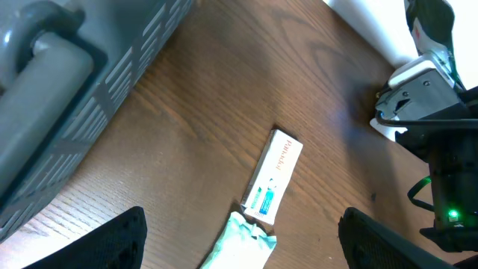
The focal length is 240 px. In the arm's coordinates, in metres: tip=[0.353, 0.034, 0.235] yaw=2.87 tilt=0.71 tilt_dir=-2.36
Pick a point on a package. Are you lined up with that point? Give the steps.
Package: at (281, 152)
Where the gripper would land if lowered vertically: (167, 185)
Offset right in the picture ≈ 0.156 m
Offset up in the picture ≈ 0.047 m
Picture right, in the arm's axes = (cos(yaw), sin(yaw)) = (cos(2.87), sin(2.87)) = (-0.963, 0.268)
Picture up, in the arm's axes = (-sin(yaw), cos(yaw)) = (-0.268, -0.963)
Move = offset right · picture right + offset up · picture up = 0.156 · (-0.963, 0.268) + 0.047 · (-0.268, -0.963) = (-0.163, -0.003) m
Target = tip + move = (0.353, 0.034) + (-0.163, -0.003) = (0.190, 0.031) m
Distance to move = √((-0.163)² + (-0.003)²) = 0.163 m
Lined up (within 0.02 m)? 0.163 ≥ 0.02, so no
